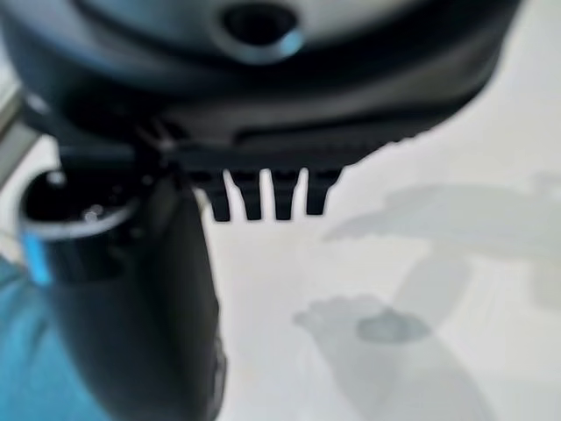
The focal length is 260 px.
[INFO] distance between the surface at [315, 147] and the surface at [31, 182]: 7.2 cm
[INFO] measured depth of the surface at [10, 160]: 46.9 cm
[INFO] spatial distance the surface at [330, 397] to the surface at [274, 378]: 6.7 cm
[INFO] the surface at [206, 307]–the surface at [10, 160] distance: 61.2 cm
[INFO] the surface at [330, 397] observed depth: 24.9 cm
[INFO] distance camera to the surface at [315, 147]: 7.1 cm
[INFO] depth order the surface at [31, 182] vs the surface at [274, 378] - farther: the surface at [274, 378]
